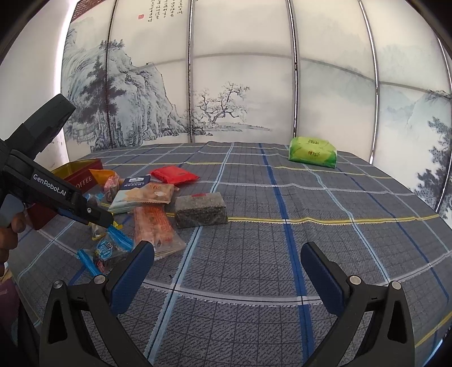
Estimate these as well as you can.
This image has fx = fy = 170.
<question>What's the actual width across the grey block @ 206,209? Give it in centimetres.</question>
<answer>3.7 centimetres.</answer>
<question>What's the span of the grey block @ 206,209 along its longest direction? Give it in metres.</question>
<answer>0.057 metres.</answer>
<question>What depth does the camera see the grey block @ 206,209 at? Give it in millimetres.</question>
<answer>193 millimetres.</answer>
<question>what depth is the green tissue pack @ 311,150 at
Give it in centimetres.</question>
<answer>40.8 centimetres.</answer>
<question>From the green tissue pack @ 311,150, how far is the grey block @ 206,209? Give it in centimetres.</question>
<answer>34.9 centimetres.</answer>
